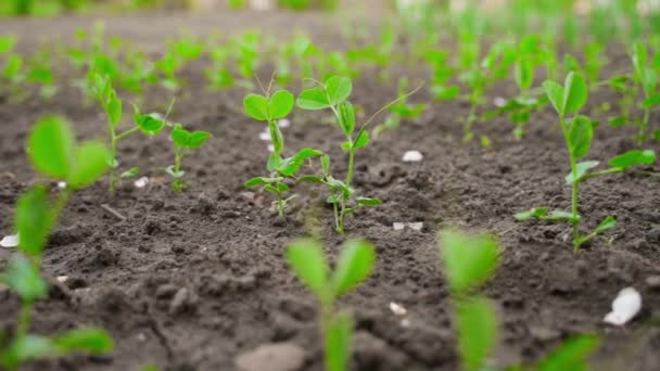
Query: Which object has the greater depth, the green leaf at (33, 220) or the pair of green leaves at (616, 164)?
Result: I think the pair of green leaves.
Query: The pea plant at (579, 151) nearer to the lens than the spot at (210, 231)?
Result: Yes
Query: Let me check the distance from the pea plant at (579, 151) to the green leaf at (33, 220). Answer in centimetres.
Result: roughly 24.6 cm
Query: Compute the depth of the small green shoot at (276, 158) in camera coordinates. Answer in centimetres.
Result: The depth is 50.0 cm.
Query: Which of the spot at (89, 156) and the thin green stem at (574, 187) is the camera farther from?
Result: Probably the thin green stem at (574, 187).
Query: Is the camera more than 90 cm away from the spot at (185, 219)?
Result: No
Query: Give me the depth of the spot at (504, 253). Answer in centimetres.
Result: Its depth is about 45.9 cm.
